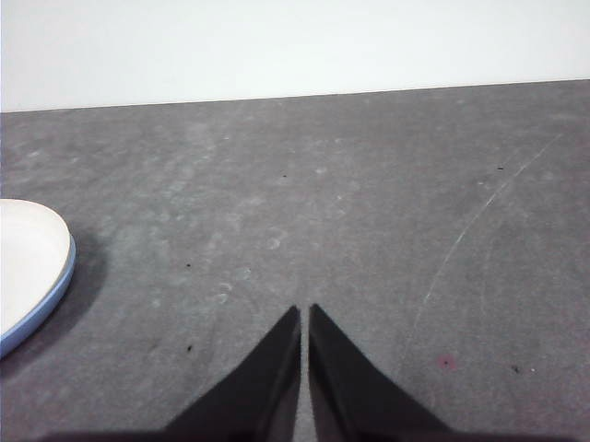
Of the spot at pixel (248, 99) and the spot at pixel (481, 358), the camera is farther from the spot at pixel (248, 99).
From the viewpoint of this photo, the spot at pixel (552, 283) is 0.290 meters away.
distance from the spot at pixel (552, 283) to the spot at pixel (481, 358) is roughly 0.091 meters
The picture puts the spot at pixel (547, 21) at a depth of 0.605 meters.
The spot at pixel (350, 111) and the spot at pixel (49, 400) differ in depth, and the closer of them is the spot at pixel (49, 400).
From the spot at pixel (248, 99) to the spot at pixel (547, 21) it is 0.469 meters.
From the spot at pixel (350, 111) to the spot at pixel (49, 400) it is 0.511 meters.
